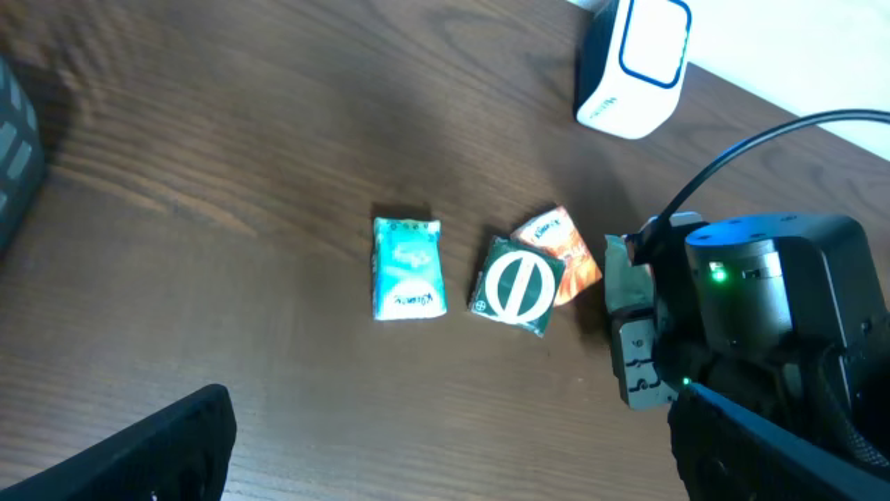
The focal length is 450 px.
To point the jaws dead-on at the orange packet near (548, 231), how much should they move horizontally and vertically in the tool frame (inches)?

Move the gripper 3.4in to the right and 3.3in down.

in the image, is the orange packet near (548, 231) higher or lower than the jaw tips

In the image, the orange packet near (548, 231) appears higher than the jaw tips.

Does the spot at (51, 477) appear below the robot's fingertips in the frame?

Yes.

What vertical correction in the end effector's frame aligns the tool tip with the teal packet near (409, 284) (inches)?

For the arm to point straight at the teal packet near (409, 284), its up/down shift in gripper coordinates is 3.7in down.

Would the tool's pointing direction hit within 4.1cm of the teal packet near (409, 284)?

no

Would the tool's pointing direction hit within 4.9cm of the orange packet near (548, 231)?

no

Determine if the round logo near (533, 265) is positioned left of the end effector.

no

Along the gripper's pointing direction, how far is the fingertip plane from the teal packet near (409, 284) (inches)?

8.5in along the approach axis.

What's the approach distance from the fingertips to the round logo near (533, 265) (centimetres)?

Approximately 24.8cm.

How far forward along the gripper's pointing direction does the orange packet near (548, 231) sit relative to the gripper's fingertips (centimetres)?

Roughly 28.7cm ahead of the tips.

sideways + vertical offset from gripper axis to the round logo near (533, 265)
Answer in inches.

To center the round logo near (533, 265) on the tool axis, the gripper moves 2.6in to the right and 3.8in down.

